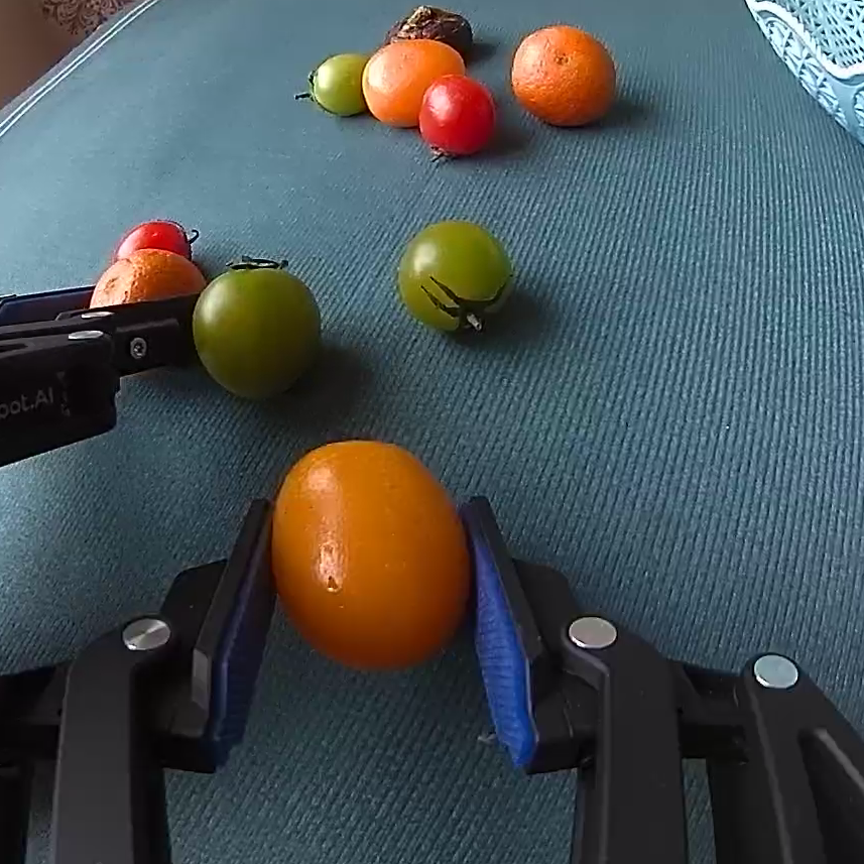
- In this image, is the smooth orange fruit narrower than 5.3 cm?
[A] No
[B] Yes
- [B]
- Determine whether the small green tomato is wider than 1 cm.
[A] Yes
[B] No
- [A]
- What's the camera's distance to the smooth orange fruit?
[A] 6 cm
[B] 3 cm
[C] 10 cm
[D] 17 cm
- [C]
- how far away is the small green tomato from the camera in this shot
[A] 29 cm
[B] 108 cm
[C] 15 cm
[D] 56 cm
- [C]
